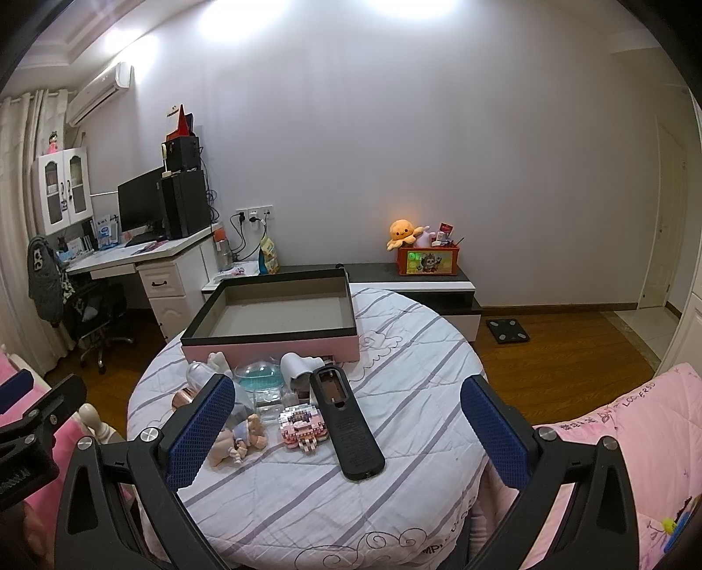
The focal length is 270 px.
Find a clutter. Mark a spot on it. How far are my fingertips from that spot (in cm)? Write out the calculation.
Where the fingertips would meet: pixel (347, 375), depth ≈ 12.9 cm
Clutter: pixel (403, 232), depth ≈ 137.3 cm
Forward = object depth - fingertip depth = 137.3 - 12.9 = 124.4 cm
Right of the fingertips ≈ 30.3 cm
Down from the fingertips ≈ -39.5 cm
Distance = √(forward² + right² + down²) = √(124.4² + 30.3² + (-39.5)²) = 134.0 cm
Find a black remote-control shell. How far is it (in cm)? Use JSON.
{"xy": [362, 460], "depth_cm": 24.0}
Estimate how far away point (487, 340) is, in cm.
150.1
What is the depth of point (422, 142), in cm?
128.8
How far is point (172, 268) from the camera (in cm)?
114.7
